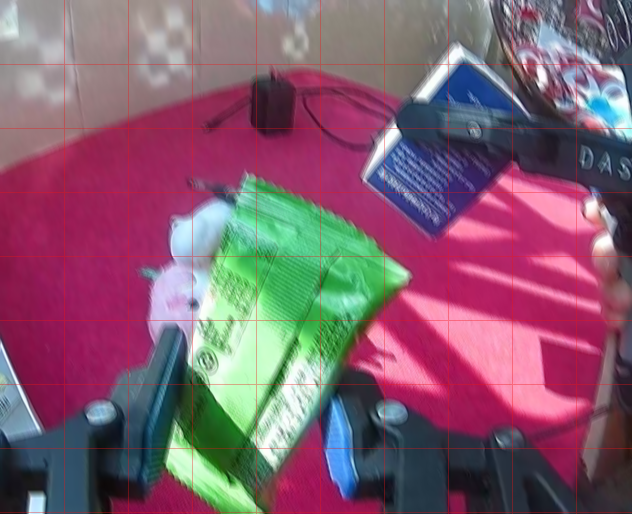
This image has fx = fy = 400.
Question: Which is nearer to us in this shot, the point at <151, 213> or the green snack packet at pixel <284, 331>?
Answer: the green snack packet at pixel <284, 331>

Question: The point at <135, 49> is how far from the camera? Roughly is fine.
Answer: It's about 43 cm away.

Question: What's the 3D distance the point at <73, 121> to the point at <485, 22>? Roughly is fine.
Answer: About 204 cm.

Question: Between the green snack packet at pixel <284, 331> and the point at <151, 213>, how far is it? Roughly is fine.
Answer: roughly 29 cm

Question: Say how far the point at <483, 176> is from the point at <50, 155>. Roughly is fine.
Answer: Straight line: 45 cm.

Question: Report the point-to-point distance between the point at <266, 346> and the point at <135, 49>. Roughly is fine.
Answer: Roughly 49 cm in a straight line.

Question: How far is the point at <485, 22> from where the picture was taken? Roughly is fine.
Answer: 169 cm or so.

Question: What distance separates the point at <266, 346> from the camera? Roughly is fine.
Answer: It's about 9 cm away.

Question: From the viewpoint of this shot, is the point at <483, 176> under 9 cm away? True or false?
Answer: false

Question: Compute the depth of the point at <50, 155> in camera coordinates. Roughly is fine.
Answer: 39 cm from the camera.

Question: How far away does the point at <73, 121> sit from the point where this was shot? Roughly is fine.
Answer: It's about 41 cm away.

